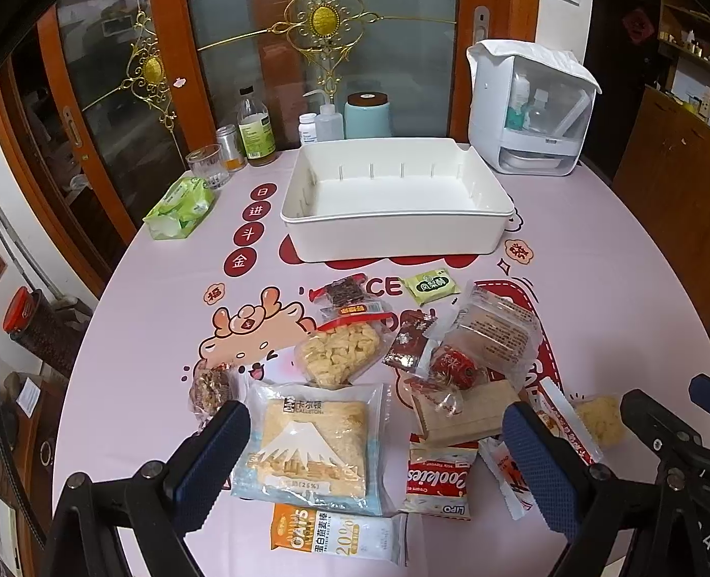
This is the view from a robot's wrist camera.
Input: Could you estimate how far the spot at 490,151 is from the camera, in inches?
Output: 23.0 in
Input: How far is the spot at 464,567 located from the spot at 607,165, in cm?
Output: 323.8 cm
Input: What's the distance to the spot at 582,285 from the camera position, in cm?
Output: 39.5 cm
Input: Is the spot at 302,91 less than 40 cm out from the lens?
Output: no
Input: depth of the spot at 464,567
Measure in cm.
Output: 19.0 cm
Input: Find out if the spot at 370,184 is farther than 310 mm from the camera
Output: yes
